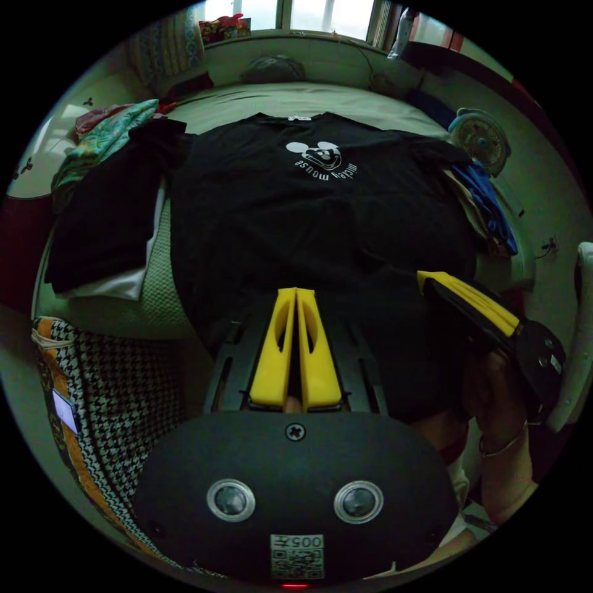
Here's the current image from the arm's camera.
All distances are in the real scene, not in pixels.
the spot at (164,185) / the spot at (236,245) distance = 0.226 metres
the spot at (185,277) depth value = 0.219 metres
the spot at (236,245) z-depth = 0.226 metres
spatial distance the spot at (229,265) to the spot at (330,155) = 0.292 metres
